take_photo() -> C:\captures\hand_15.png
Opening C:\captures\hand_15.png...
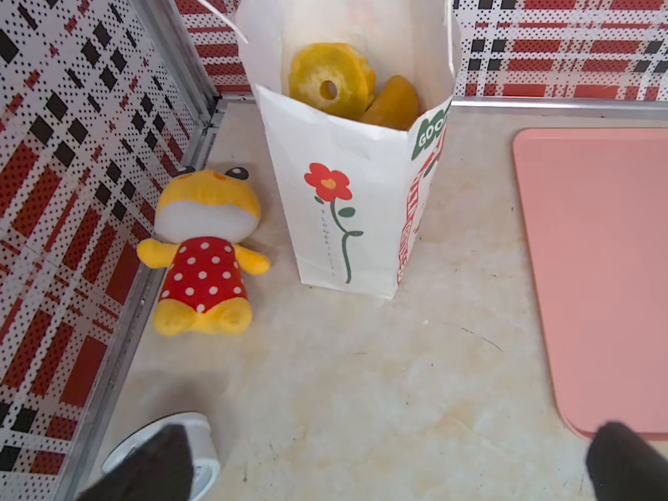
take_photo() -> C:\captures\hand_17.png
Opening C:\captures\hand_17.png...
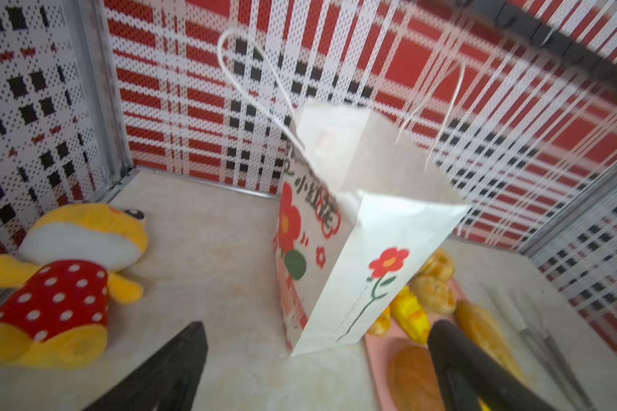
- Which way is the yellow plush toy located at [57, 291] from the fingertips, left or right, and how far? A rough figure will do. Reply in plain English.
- The lateral shift required before the jaws line up with the yellow plush toy located at [57, 291] is 27 centimetres to the left.
